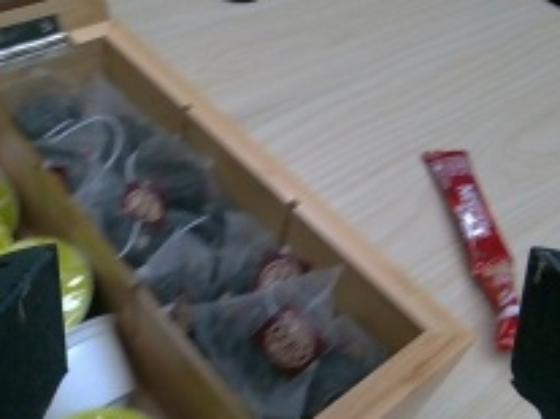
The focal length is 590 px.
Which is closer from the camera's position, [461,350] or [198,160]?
[461,350]

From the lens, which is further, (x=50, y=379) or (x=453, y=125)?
(x=453, y=125)

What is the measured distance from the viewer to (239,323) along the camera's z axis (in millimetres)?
202

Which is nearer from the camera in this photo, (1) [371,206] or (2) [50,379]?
(2) [50,379]

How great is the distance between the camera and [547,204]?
36.9 centimetres

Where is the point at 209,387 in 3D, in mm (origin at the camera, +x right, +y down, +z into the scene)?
(-22, 54, 175)

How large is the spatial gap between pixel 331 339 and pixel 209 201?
0.083m

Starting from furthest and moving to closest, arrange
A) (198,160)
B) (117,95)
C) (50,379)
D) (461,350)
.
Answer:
(117,95)
(198,160)
(461,350)
(50,379)

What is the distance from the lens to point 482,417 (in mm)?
258

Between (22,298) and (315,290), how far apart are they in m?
0.130

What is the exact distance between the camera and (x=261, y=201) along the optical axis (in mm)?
238

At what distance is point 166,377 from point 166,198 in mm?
78

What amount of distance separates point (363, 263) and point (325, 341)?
3.3 cm

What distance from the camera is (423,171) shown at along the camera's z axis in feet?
1.221

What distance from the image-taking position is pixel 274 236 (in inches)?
9.16

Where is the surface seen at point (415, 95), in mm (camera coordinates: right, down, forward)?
(95, -80, 430)

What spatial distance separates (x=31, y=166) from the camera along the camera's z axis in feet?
0.747

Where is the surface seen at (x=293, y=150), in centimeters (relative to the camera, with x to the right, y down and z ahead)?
(0.8, -3.6, 36.9)

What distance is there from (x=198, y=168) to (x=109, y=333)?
79 millimetres

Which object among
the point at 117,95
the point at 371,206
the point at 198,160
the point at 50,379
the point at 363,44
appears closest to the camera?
the point at 50,379

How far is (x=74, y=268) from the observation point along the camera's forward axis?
0.218 metres

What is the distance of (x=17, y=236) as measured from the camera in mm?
264

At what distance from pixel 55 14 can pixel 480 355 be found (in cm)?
26.1
